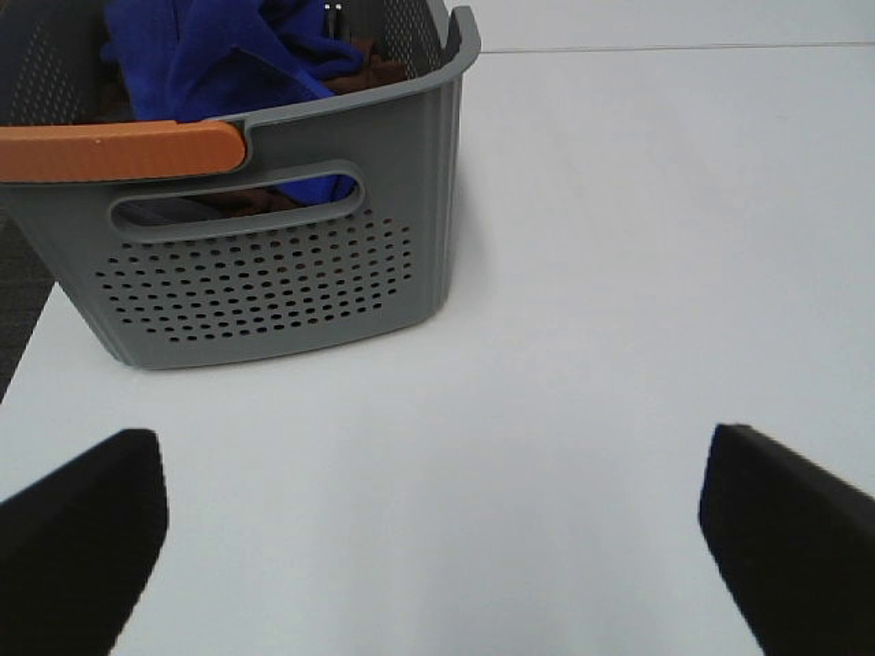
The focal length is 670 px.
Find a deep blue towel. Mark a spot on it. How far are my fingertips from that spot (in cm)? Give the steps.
Where the fingertips would meet: at (434, 475), depth ≈ 12.1 cm
Deep blue towel: at (219, 55), depth ≈ 47.6 cm
Forward = object depth - fingertip depth = 47.6 - 12.1 = 35.5 cm
Right of the fingertips ≈ -15.1 cm
Down from the fingertips ≈ -20.2 cm
Straight-line distance = √(forward² + right² + down²) = √(35.5² + (-15.1)² + (-20.2)²) = 43.5 cm
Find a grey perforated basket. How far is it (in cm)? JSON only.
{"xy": [274, 274], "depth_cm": 37.5}
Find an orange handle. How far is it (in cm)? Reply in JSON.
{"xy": [123, 148], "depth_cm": 28.8}
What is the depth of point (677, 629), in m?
0.335
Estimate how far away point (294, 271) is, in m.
0.377
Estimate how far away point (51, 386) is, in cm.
43.3
